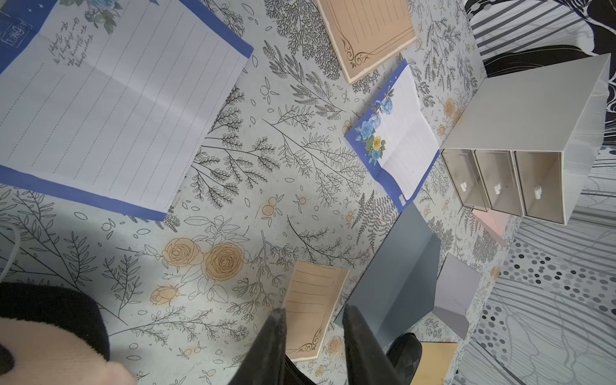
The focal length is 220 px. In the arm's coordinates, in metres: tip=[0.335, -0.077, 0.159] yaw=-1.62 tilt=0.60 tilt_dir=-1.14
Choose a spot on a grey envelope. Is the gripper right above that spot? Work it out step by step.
Grey envelope: at (399, 267)
Spot straight below the gripper: (235, 219)
Offset right in the picture ≈ 0.265 m
Offset up in the picture ≈ -0.125 m
Picture right, in the arm's axes = (cos(yaw), sin(yaw)) = (cos(-1.62), sin(-1.62)) = (-0.049, -0.999)
Picture up, in the arm's axes = (-sin(yaw), cos(yaw)) = (0.999, -0.049)
Move = offset right × picture right + offset up × picture up = 0.265 × (-0.049, -0.999) + (-0.125) × (0.999, -0.049) = (-0.138, -0.259) m
New position = tip + move = (0.335, -0.077) + (-0.138, -0.259) = (0.197, -0.336) m
Distance to move = √((-0.138)² + (-0.259)²) = 0.293 m
Lined up (within 0.02 m)? 0.293 ≥ 0.02, so no
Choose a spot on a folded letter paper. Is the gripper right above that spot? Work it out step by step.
Folded letter paper: at (312, 300)
Spot straight below the gripper: (235, 219)
Offset right in the picture ≈ 0.092 m
Offset up in the picture ≈ -0.122 m
Picture right, in the arm's axes = (cos(yaw), sin(yaw)) = (cos(-1.62), sin(-1.62)) = (-0.049, -0.999)
Picture up, in the arm's axes = (-sin(yaw), cos(yaw)) = (0.999, -0.049)
Move = offset right × picture right + offset up × picture up = 0.092 × (-0.049, -0.999) + (-0.122) × (0.999, -0.049) = (-0.126, -0.086) m
New position = tip + move = (0.335, -0.077) + (-0.126, -0.086) = (0.209, -0.163) m
Distance to move = √((-0.126)² + (-0.086)²) = 0.153 m
Lined up (within 0.02 m)? 0.153 ≥ 0.02, so no
